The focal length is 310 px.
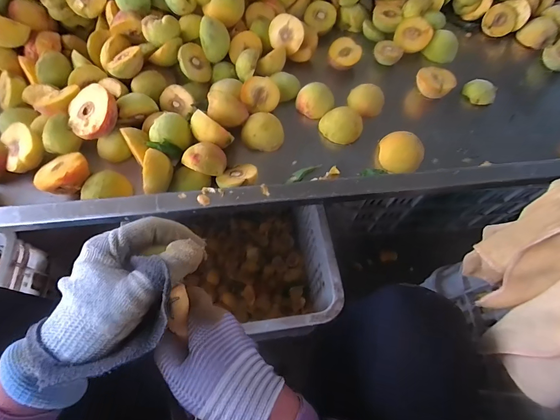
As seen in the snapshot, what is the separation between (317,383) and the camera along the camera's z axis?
384 mm

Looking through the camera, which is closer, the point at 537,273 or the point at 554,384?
the point at 554,384

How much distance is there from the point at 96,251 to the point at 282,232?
1.977 feet

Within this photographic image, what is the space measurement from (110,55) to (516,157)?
646 mm

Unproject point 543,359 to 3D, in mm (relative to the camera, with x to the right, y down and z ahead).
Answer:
(230, 131, 275)

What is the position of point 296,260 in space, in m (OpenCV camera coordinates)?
(0.039, 0.124, 0.772)

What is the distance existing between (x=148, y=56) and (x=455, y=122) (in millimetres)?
514

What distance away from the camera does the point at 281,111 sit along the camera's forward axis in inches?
21.13

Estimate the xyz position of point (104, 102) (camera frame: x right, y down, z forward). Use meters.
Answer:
(-0.238, -0.146, 0.426)

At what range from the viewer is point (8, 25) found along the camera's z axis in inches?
18.90

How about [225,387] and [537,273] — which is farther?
[537,273]

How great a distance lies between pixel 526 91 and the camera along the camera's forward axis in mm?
575

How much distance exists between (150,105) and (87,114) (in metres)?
0.08

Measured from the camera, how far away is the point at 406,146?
0.46 metres

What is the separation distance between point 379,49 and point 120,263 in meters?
0.56

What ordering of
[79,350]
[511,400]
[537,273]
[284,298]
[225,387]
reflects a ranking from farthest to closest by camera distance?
[284,298] → [511,400] → [537,273] → [225,387] → [79,350]

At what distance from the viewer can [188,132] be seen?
0.46m

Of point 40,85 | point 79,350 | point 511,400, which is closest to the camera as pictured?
point 79,350

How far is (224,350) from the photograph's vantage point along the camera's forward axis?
254 mm

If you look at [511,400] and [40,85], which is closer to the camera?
[511,400]

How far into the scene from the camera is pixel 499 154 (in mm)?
486

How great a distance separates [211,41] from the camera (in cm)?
50.3

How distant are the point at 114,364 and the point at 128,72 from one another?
42.5 centimetres
